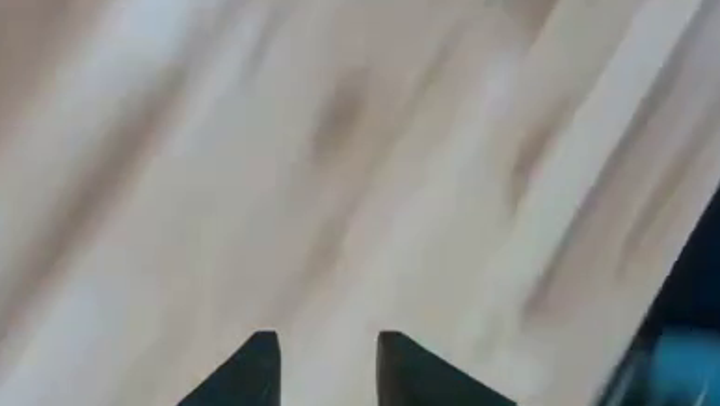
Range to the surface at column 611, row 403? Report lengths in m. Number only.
0.392
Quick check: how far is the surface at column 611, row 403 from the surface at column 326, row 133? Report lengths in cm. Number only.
25.6
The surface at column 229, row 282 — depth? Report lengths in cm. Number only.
26.9
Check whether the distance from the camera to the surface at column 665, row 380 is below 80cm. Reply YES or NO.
YES
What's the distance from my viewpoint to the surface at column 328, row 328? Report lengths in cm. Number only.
29.6
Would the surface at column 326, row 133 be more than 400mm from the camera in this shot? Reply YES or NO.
NO
